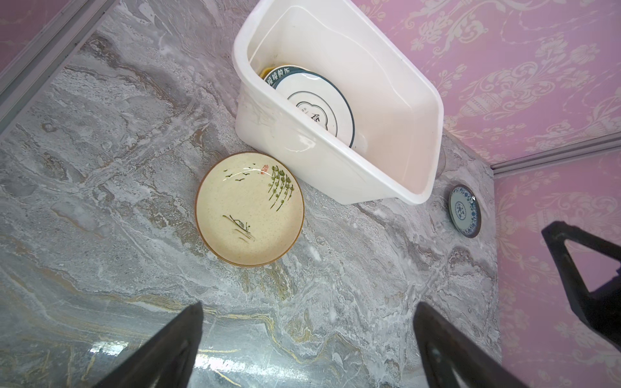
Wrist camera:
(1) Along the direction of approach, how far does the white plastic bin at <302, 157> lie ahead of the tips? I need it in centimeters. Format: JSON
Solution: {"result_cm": 27.3}
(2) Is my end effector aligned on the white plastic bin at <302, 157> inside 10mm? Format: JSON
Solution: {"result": false}
